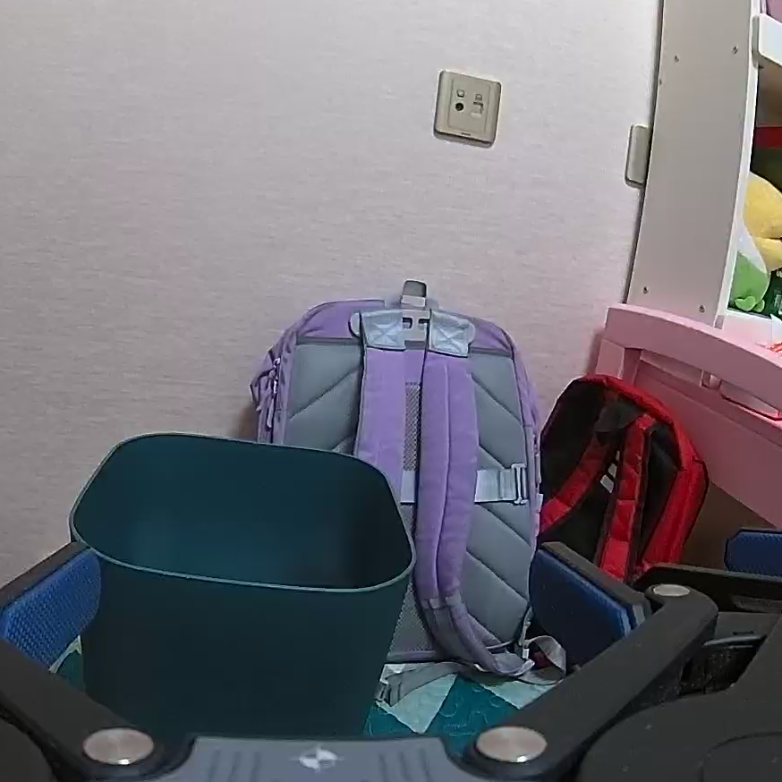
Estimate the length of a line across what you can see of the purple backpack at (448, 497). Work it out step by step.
Real size ≈ 43.2 cm
Edges: (332, 302), (524, 623)
Size in the image = √((524 − 332)² + (623 − 302)²) = 374 px
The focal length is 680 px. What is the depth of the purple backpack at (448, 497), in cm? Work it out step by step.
Depth = focal length × real size ÷ size in the image = 680 × 43.2 ÷ 374 = 78.5 cm
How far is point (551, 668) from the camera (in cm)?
70.1
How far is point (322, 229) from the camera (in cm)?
80.1
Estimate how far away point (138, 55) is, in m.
0.70
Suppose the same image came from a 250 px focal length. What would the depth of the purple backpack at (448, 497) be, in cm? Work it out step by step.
Depth = focal length × real size ÷ size in the image = 250 × 43.2 ÷ 374 = 28.9 cm
